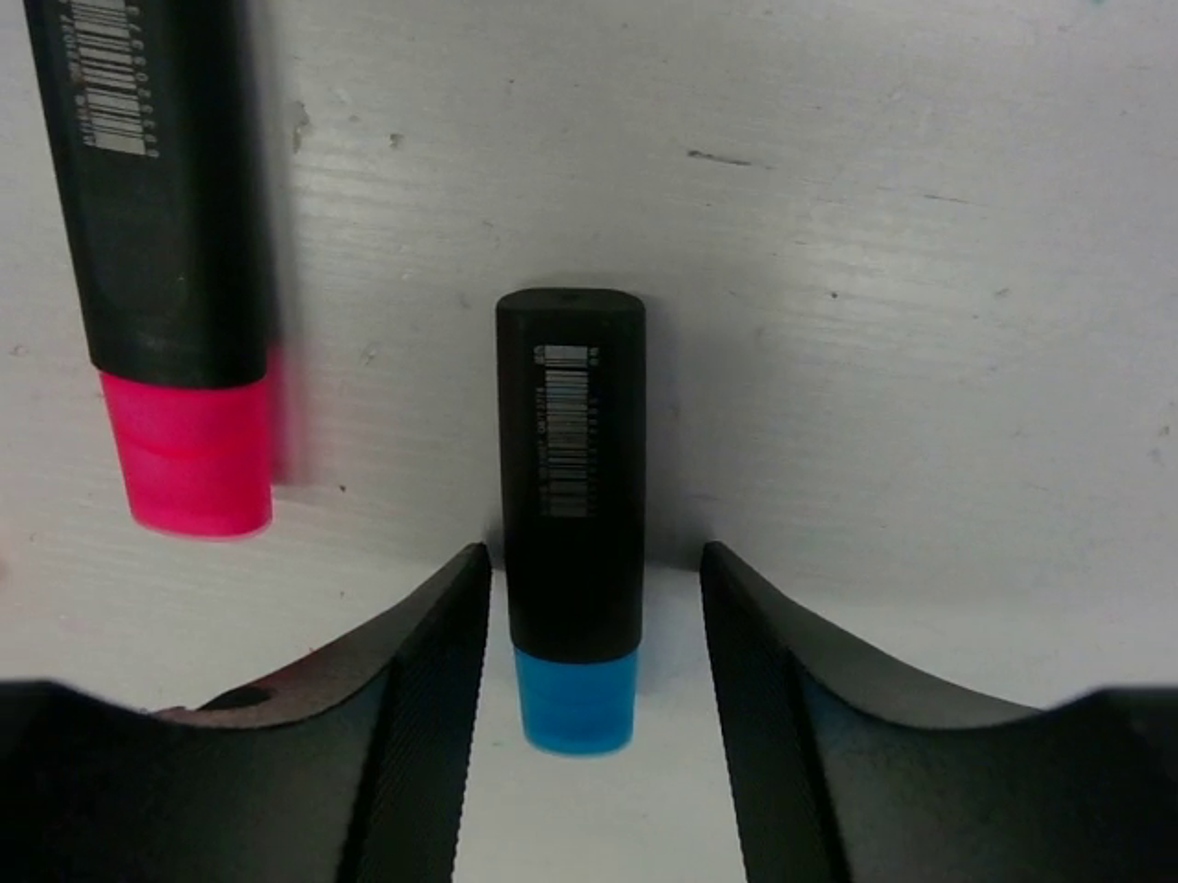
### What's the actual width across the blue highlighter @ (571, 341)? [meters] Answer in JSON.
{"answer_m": 0.025}

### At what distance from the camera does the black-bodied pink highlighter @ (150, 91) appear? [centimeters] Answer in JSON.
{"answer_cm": 9.1}

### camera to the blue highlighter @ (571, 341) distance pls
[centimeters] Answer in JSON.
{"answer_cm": 11.0}

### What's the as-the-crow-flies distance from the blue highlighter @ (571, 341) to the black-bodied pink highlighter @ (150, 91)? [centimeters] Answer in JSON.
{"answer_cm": 6.3}

